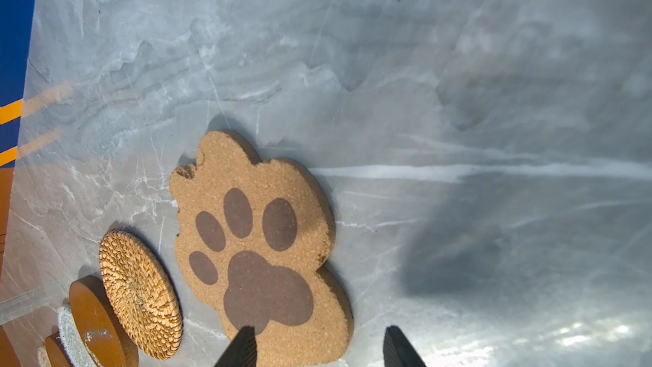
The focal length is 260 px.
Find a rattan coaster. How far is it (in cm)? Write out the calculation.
Location: (138, 284)
Edges: (107, 232), (173, 354)
Apparent span = √((173 - 107)² + (354 - 232)²) = 139 px
Physical span ≈ 10.6 cm
Distance = focal length · physical span / apparent span = 260 · 10.6 / 139 = 19.8 cm
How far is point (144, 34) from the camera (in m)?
0.147
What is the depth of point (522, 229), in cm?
8.2
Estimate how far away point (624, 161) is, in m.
0.068
